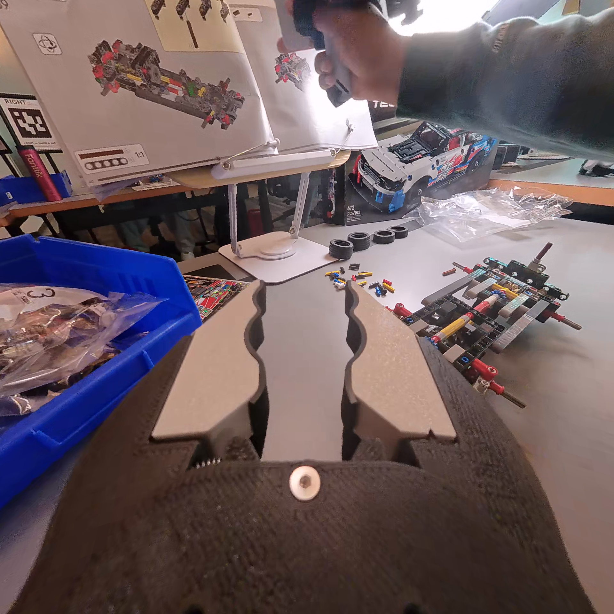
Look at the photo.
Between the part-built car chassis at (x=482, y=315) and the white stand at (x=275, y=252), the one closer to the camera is the part-built car chassis.
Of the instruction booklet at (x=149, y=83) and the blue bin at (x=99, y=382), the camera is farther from the instruction booklet.
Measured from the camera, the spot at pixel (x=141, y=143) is twenty-nine centimetres away.
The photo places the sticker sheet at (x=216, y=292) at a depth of thirty-nine centimetres.
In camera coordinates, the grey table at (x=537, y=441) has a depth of nineteen centimetres.
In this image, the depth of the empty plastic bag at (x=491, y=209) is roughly fifty-six centimetres.
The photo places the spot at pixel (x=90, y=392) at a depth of nineteen centimetres.
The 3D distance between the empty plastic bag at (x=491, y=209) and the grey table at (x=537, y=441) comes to fifty-four centimetres.
